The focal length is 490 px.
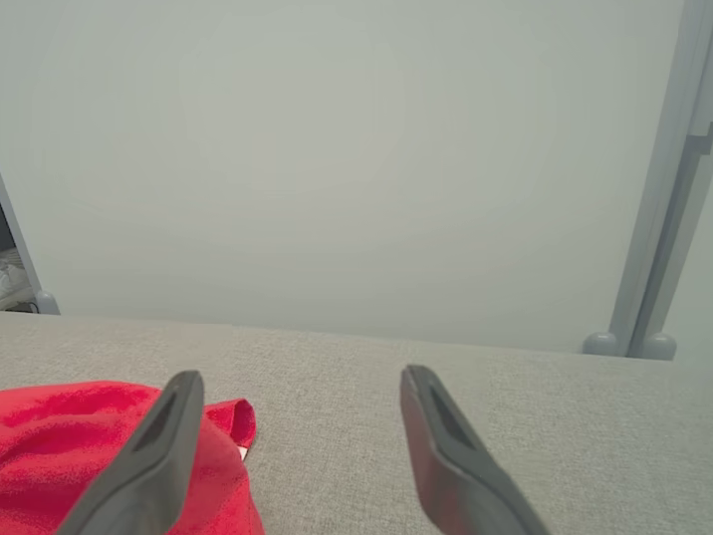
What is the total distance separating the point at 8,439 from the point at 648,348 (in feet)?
2.377

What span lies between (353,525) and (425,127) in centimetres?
48.6

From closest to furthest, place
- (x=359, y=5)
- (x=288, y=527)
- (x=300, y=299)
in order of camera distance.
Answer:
1. (x=288, y=527)
2. (x=359, y=5)
3. (x=300, y=299)

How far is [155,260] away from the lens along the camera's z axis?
0.763m

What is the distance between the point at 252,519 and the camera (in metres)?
0.203

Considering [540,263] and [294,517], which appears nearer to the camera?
[294,517]

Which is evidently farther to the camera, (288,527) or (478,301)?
(478,301)

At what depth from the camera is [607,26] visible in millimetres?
554

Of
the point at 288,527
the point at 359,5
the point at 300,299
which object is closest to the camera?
the point at 288,527

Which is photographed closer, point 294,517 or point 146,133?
point 294,517

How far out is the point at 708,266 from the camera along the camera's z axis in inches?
24.88

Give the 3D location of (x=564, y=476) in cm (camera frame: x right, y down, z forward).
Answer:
(11.5, 11.7, 28.2)

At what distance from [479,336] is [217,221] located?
1.344ft

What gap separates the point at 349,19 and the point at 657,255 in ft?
1.512

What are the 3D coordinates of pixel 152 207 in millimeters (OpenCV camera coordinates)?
(-310, -92, 726)

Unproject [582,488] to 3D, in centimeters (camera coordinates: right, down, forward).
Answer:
(12.1, 12.0, 27.4)

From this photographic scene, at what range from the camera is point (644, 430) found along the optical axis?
321 millimetres

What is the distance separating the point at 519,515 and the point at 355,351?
341 millimetres

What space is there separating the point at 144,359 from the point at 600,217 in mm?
538

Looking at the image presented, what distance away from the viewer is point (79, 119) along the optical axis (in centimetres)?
68.9

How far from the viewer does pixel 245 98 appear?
2.097 feet

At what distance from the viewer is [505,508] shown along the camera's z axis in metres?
0.074

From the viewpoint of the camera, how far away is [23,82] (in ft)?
2.234
